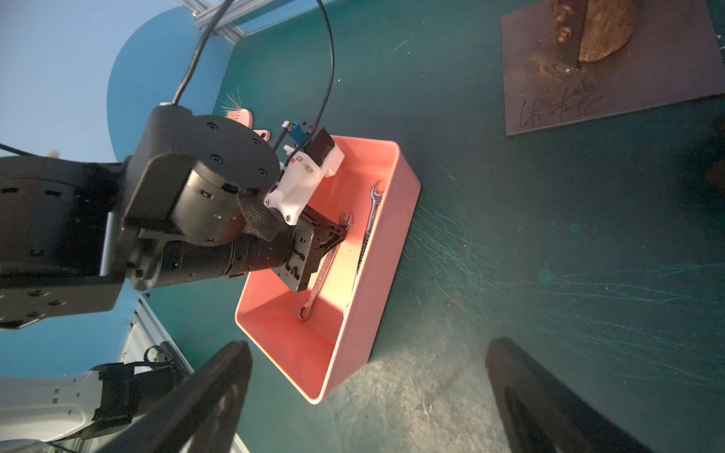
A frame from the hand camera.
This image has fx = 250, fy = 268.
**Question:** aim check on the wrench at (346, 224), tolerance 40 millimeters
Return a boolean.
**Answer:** False

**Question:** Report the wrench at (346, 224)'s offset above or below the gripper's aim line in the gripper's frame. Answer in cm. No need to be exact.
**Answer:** Down 8 centimeters

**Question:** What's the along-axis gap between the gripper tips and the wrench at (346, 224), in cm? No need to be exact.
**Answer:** 25 centimeters

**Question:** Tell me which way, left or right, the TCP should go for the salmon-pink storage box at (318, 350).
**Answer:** Left

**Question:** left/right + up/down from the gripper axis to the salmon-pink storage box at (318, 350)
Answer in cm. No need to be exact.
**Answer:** Left 5 centimeters; down 18 centimeters

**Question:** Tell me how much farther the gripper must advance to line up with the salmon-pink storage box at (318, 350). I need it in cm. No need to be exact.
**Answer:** 14 centimeters

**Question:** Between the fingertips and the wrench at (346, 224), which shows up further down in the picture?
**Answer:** The fingertips

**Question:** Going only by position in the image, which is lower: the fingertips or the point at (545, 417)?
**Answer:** The point at (545, 417)

